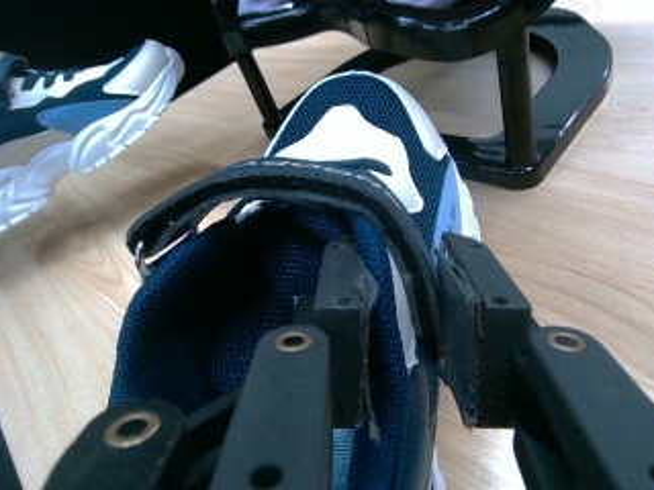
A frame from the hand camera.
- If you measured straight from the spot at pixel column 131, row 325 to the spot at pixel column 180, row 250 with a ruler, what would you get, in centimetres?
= 1.9
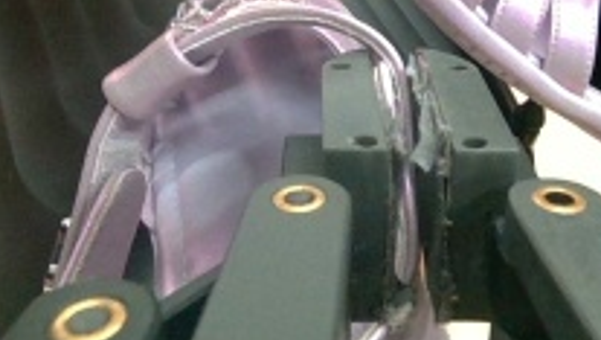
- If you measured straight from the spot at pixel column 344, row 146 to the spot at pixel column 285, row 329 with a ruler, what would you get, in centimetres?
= 3.4
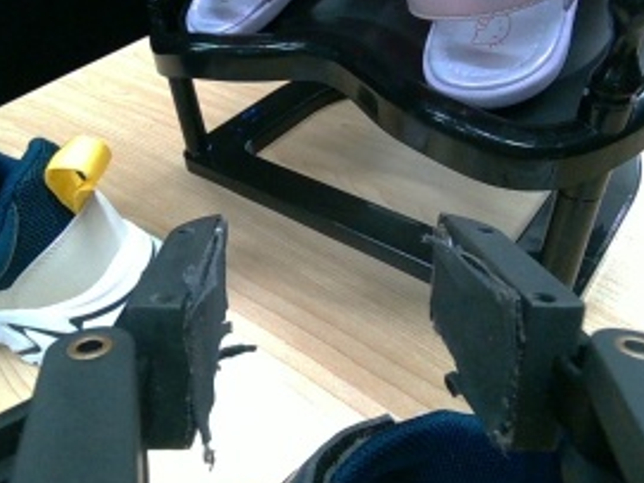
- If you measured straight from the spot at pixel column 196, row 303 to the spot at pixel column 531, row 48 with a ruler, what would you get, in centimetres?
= 17.1
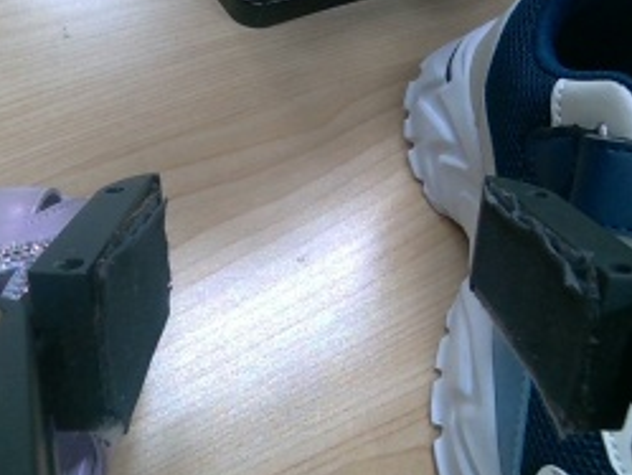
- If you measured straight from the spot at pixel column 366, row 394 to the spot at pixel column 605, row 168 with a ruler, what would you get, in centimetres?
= 9.7
